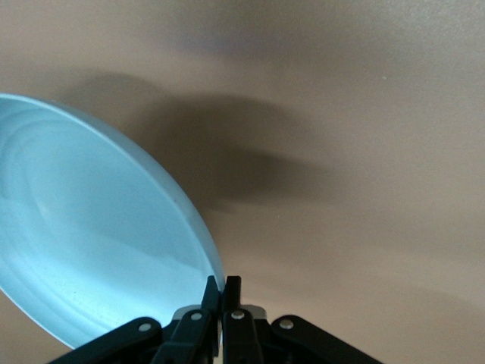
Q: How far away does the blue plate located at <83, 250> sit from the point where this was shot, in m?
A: 0.201
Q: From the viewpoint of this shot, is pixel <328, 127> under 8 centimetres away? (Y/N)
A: N
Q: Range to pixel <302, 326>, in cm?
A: 10.7
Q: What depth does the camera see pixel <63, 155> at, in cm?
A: 16.6
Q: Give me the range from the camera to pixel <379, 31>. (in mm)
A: 154
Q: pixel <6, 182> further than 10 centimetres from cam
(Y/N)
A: Y
